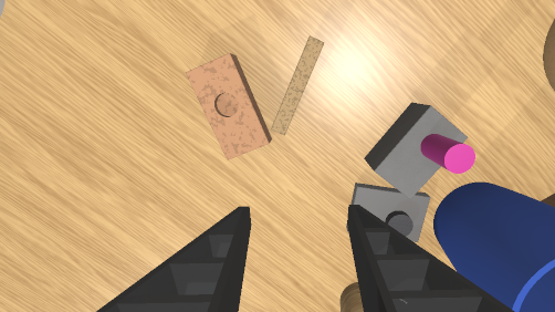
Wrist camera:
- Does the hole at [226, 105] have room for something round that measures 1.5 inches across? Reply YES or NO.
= NO
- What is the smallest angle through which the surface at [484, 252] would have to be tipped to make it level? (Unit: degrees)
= 89
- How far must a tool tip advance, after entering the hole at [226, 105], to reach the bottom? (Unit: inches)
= 0.3
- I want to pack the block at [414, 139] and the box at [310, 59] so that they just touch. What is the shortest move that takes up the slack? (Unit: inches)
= 2.8
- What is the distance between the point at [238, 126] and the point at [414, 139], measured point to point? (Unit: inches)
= 5.3
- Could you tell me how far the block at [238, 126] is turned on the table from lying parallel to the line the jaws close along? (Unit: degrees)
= 69
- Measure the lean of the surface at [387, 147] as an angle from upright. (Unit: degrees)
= 1
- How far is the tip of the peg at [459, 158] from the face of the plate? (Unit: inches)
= 1.6
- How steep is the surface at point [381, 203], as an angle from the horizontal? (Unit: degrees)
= 0
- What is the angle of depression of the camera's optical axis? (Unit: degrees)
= 76
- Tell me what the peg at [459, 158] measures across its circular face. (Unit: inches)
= 0.7
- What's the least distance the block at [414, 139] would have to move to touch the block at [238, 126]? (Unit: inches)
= 3.3
